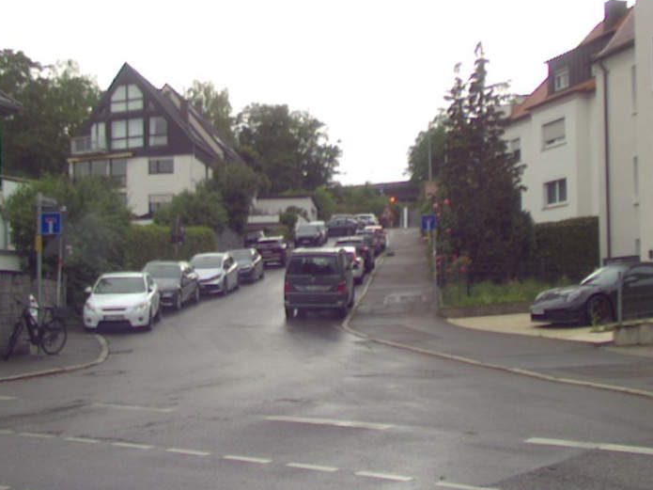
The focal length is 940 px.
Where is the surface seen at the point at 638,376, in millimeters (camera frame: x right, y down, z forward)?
(4492, 1864, 13854)

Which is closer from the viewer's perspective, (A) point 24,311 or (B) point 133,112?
(A) point 24,311

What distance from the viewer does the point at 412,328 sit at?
24.8m

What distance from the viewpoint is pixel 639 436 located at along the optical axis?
867 centimetres

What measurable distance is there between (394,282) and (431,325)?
14.3 metres

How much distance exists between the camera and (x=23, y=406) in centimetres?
1233

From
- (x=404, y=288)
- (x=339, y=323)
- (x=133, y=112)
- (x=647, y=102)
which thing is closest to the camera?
(x=339, y=323)

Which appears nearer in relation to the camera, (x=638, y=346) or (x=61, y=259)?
(x=638, y=346)

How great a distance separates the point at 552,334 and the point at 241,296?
57.1 feet

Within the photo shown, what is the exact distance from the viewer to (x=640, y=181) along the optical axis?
29773mm

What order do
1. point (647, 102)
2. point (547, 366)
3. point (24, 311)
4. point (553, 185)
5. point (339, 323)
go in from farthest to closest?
point (553, 185)
point (647, 102)
point (339, 323)
point (24, 311)
point (547, 366)

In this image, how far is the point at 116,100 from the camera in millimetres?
69874

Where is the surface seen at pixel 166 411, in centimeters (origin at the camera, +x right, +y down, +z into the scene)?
(-196, 198, 1126)

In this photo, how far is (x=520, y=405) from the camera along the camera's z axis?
1095 cm

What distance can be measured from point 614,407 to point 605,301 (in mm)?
11192

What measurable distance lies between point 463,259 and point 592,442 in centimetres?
2184

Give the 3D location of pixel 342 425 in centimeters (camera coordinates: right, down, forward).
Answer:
(15, 185, 985)

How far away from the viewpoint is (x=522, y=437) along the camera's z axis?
28.4 feet

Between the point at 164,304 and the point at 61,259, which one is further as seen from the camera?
the point at 164,304

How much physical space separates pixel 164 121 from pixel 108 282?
1752 inches

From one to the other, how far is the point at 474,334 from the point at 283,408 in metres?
11.7

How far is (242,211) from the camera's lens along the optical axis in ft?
175

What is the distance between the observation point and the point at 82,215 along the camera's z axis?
2770cm
